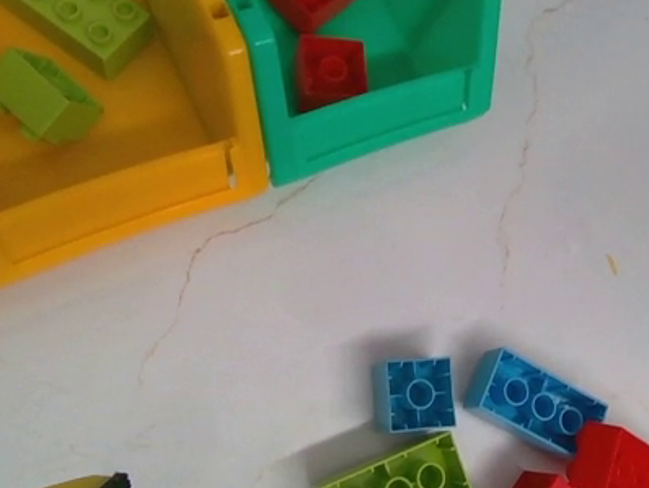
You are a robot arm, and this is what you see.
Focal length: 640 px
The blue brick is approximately thirty-six millimetres in width.
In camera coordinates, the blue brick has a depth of two hundred ninety-two millimetres.
